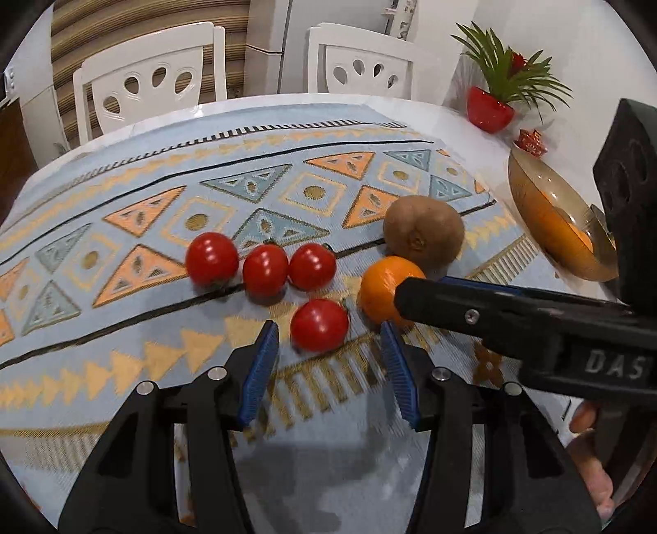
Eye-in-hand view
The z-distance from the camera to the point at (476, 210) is 25.0 centimeters.
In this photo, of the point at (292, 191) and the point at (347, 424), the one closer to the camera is the point at (347, 424).
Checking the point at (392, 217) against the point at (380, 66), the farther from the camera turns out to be the point at (380, 66).
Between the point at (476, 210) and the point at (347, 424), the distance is 25.4 centimeters.
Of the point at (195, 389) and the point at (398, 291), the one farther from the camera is the point at (398, 291).
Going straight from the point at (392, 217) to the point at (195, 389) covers 14.9 centimeters.
